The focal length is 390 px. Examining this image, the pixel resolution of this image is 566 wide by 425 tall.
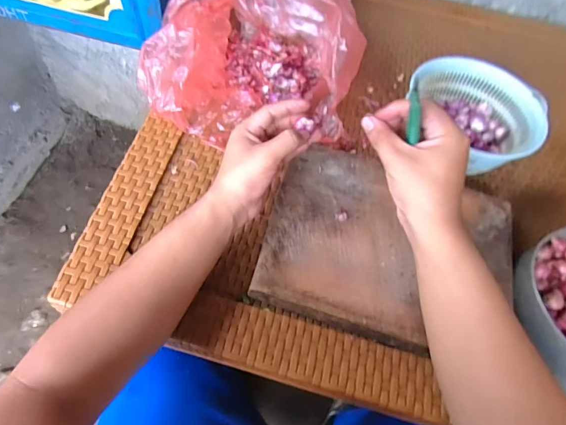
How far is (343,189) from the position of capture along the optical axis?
52.5 cm

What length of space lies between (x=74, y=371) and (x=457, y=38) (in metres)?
0.842

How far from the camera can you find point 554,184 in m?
0.628

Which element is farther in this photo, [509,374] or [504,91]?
[504,91]

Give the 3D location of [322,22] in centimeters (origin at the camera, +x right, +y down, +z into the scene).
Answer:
(5.8, -28.9, 59.7)

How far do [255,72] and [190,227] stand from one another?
0.303 metres

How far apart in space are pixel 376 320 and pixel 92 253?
32.9 centimetres

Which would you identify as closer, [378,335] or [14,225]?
[378,335]

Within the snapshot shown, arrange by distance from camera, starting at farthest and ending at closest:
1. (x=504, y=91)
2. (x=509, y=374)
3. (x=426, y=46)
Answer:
(x=426, y=46) > (x=504, y=91) > (x=509, y=374)

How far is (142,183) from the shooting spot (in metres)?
0.503

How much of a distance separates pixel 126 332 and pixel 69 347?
48 millimetres

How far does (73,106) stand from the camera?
1.420 metres

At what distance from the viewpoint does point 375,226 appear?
19.91 inches

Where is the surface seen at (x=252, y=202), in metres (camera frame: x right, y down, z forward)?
(-0.035, -0.011, 0.436)

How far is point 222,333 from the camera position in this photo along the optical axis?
1.403 ft

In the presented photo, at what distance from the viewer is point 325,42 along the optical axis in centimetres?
61.5

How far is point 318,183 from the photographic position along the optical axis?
521 millimetres

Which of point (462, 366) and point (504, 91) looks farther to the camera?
point (504, 91)

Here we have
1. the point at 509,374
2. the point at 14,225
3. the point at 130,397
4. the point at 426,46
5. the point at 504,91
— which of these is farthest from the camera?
the point at 14,225

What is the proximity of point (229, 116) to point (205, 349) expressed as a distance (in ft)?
1.041

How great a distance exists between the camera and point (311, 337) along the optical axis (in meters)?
0.443

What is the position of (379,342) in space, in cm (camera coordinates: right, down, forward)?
(10.5, 14.5, 45.5)

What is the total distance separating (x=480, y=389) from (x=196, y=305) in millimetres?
279
